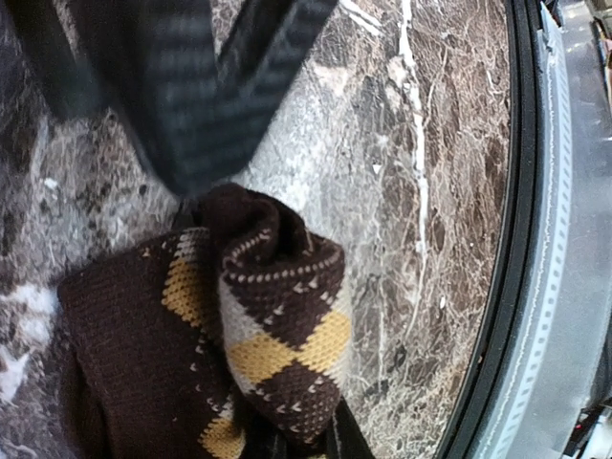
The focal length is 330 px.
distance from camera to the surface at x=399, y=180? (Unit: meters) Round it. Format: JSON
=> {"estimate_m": 0.12}
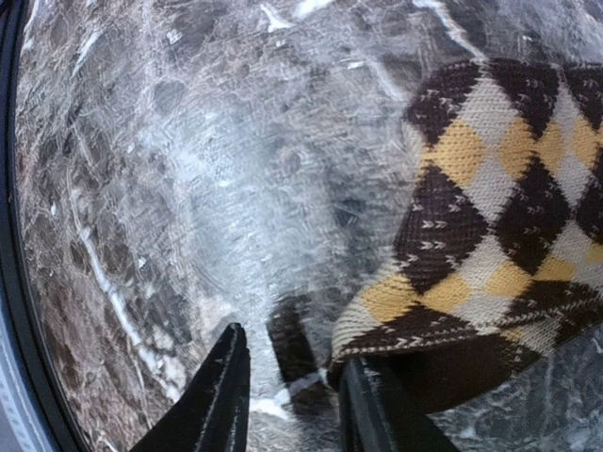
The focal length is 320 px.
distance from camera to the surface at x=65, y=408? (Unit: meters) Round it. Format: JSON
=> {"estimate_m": 0.14}
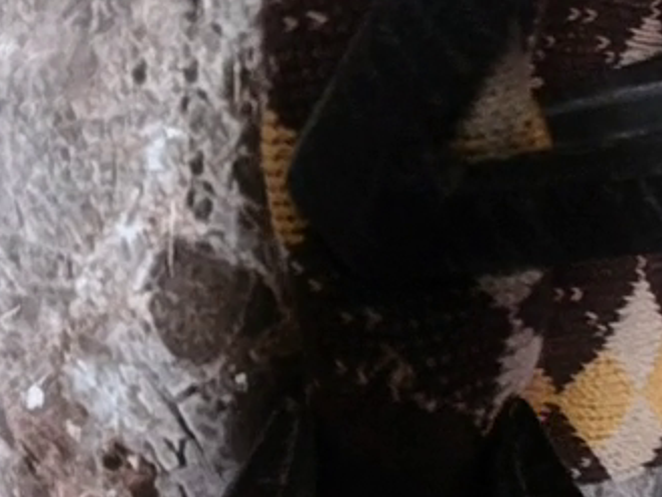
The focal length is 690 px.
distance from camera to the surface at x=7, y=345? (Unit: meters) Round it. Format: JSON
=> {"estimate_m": 0.08}
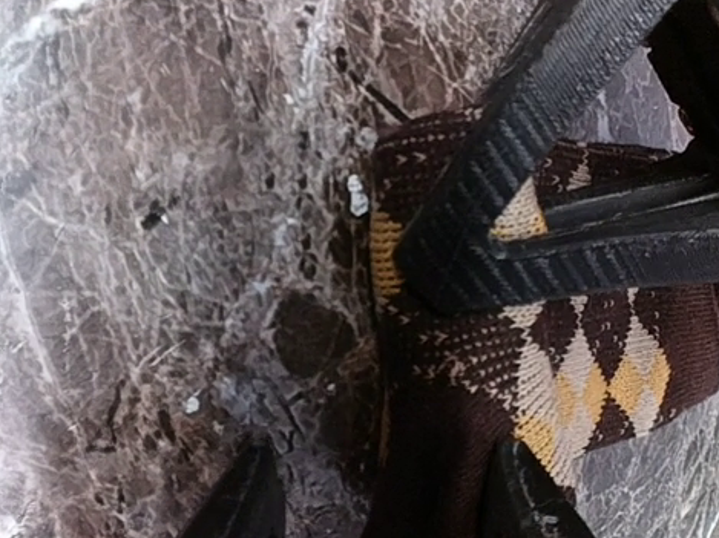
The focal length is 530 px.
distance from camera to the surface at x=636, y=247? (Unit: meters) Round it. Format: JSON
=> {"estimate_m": 0.07}
